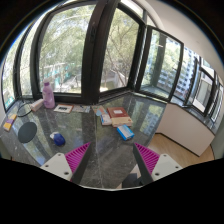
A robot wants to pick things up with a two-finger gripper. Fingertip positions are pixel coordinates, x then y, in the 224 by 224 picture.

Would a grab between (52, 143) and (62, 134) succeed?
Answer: Yes

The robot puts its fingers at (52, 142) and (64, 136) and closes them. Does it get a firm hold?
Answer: Yes

